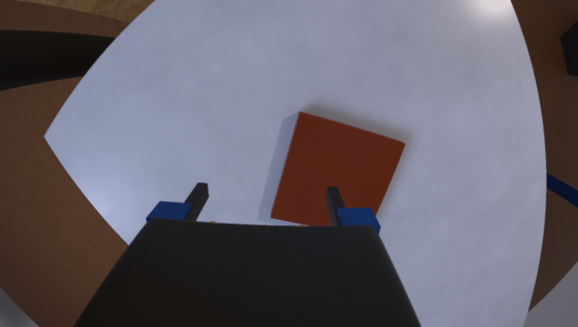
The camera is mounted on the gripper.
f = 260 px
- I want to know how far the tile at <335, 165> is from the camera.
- ~22.0 cm.
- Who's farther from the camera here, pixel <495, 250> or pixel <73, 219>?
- Pixel <73, 219>.
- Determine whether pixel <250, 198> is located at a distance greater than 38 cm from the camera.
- Nope.
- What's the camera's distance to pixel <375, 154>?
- ~21.8 cm.
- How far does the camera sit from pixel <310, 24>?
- ~18.6 cm.
